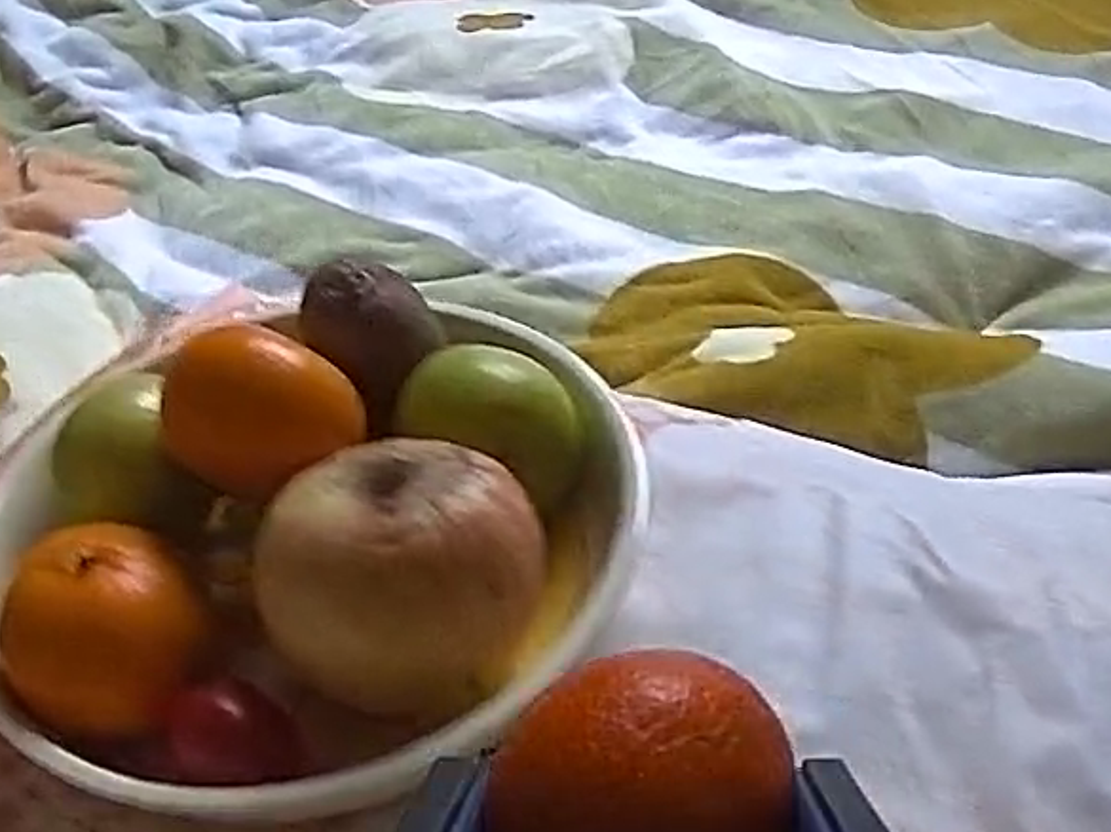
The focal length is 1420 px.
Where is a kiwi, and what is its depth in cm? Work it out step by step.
Location: (373, 321)
Edge pixels: (319, 268), (409, 374)
Size in the image = √((409 - 319)² + (374 - 268)²) = 139 px
Real size ≈ 4.3 cm
Depth = focal length × real size / size in the image = 1420 × 4.3 / 139 = 43.9 cm
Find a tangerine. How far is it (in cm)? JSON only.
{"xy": [97, 622], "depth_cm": 34.6}
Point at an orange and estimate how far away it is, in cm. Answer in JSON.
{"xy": [635, 802], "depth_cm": 12.9}
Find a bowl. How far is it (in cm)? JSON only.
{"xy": [604, 519], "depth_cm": 39.3}
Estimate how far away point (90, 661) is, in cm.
34.5
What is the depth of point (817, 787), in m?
0.127
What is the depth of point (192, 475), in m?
0.397
